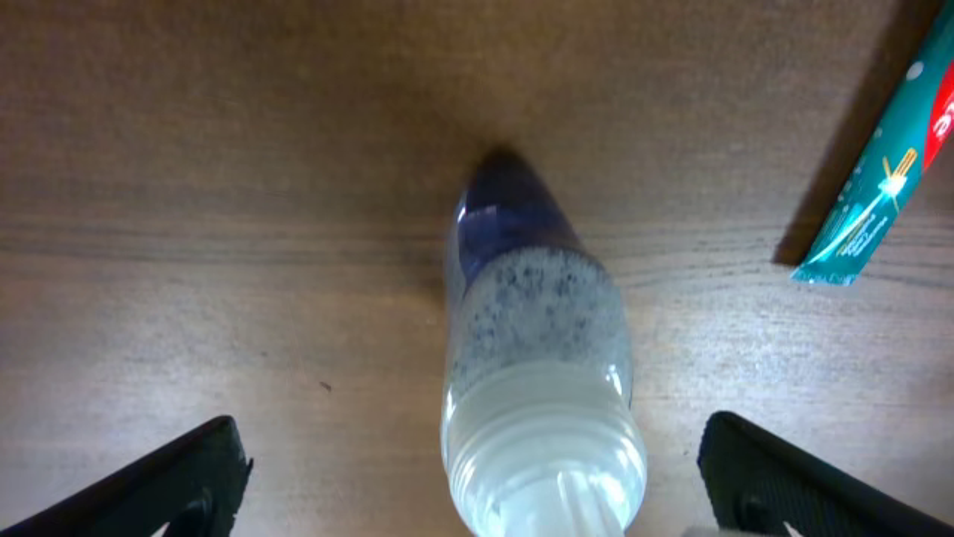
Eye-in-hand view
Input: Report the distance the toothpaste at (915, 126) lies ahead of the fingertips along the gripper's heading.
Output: The toothpaste at (915, 126): 114 mm.
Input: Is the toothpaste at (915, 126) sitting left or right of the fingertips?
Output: Right.
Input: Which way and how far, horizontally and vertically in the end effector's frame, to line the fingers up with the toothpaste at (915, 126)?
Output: You'd move 164 mm to the right and 41 mm up.
